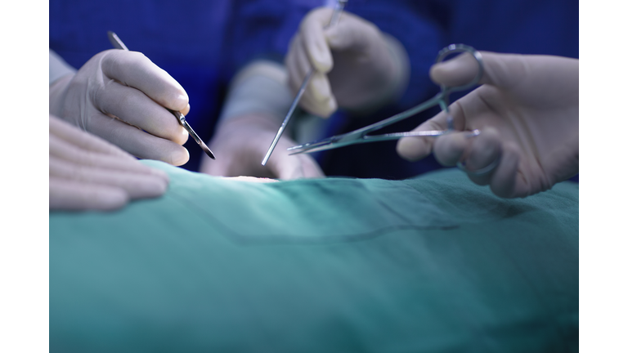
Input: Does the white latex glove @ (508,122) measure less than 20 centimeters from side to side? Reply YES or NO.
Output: YES
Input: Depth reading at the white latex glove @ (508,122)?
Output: around 37.0 centimeters
